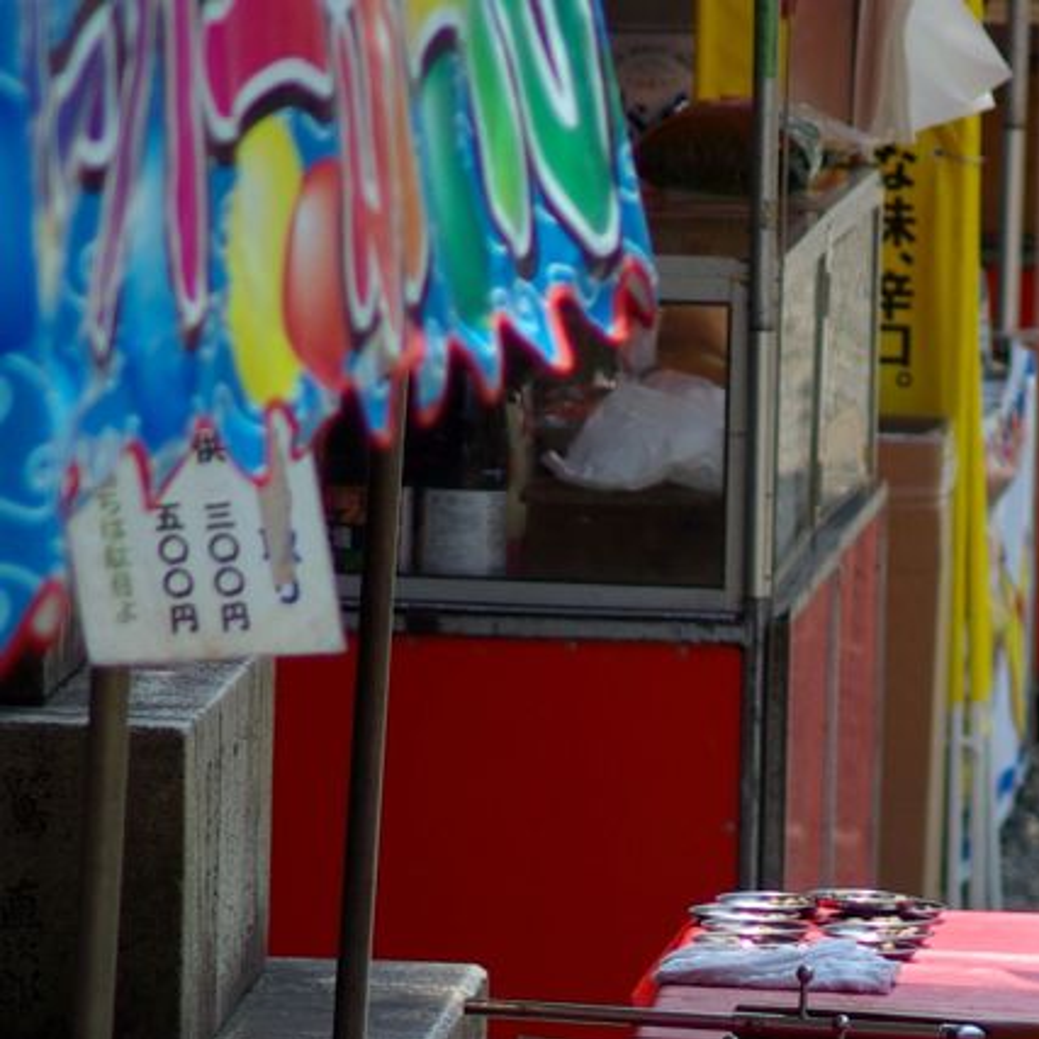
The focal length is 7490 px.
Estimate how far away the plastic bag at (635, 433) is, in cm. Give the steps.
Opposite edges: (547, 453), (724, 453)
Physical span: about 29.2 cm
Span in pixels = 724 - 547 = 177 px
Depth = focal length * physical span / span in pixels = 7490 * 29.2 / 177 = 1235.6 cm
